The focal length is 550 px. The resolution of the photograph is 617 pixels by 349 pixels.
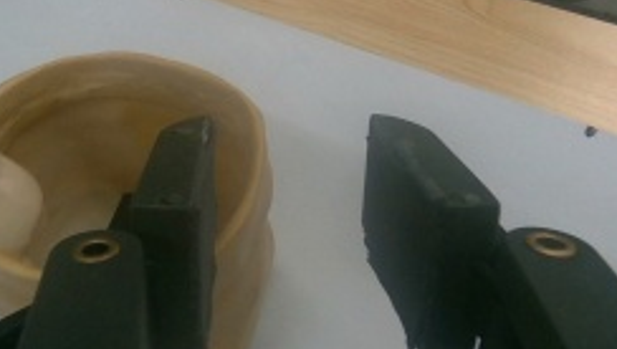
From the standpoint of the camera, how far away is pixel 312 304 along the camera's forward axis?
0.184 metres

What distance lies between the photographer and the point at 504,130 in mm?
231

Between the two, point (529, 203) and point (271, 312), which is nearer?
point (271, 312)

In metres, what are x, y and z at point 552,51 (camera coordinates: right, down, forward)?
(0.122, -0.062, 0.289)

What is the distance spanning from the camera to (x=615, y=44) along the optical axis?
29.5 centimetres

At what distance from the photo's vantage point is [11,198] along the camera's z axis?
101mm

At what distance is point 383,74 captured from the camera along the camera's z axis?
249mm

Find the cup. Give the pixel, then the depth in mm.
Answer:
(97, 112), 153 mm

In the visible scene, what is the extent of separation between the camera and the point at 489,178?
0.216 m

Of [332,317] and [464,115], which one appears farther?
[464,115]

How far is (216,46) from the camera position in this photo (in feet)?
0.849

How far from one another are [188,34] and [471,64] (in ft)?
0.464

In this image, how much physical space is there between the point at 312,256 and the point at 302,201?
0.078ft

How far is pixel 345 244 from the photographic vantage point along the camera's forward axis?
19.8 cm

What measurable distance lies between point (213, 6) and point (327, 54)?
0.068 meters

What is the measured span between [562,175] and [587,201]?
1.3 cm

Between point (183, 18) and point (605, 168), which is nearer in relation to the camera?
point (605, 168)

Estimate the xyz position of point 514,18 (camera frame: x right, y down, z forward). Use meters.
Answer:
(0.109, -0.084, 0.306)
